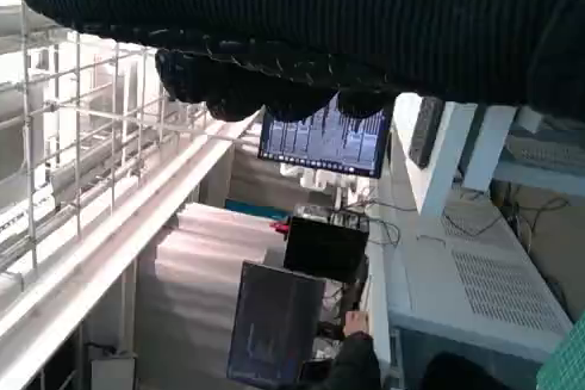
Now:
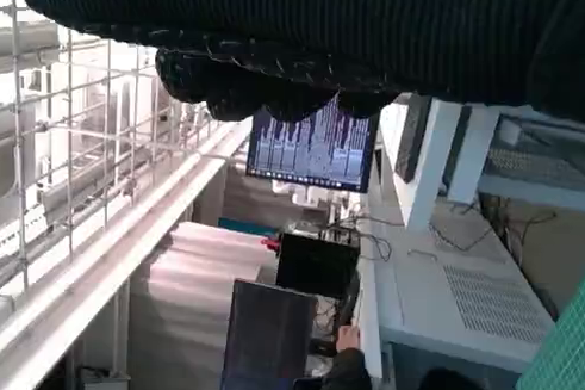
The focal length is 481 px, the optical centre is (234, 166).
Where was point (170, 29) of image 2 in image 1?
on the gripper
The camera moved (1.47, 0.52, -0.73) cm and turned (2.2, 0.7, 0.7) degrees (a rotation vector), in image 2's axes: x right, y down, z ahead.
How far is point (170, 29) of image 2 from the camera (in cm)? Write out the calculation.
In image 1: it moves with the camera, so can't triangulate
Estimated depth ≈ 7.1 cm
